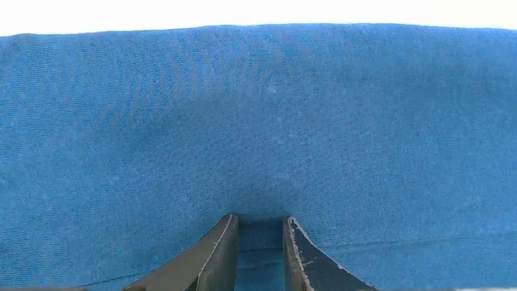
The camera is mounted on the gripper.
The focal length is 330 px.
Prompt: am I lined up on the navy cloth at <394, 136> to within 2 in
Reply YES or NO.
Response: NO.

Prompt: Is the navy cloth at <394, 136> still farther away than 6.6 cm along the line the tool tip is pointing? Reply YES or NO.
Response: NO.

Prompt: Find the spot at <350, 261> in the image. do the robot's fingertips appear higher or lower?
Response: Higher.

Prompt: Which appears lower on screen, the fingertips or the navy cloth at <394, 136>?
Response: The fingertips.

